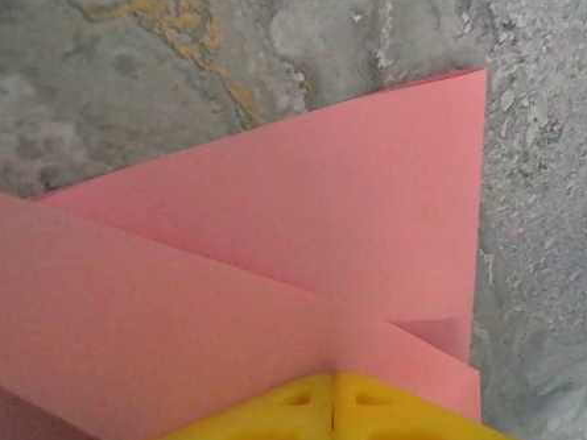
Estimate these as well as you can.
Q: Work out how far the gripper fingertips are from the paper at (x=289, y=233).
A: 36 mm
